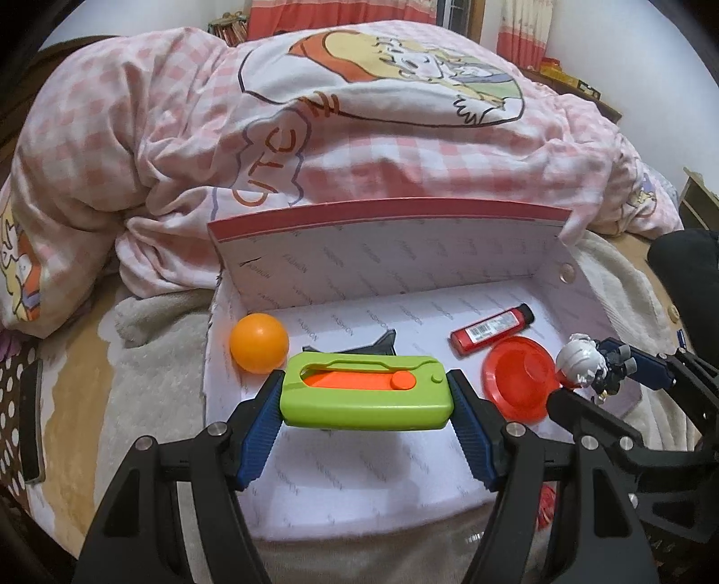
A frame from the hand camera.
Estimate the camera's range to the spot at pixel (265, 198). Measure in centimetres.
roughly 18.5 cm
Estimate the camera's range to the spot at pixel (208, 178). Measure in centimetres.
roughly 18.8 cm
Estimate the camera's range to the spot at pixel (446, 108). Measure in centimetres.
roughly 18.2 cm
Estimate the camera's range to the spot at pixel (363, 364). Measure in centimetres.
roughly 11.6 cm
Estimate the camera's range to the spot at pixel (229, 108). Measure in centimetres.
roughly 18.6 cm
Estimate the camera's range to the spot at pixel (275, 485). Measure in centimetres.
roughly 13.3 cm
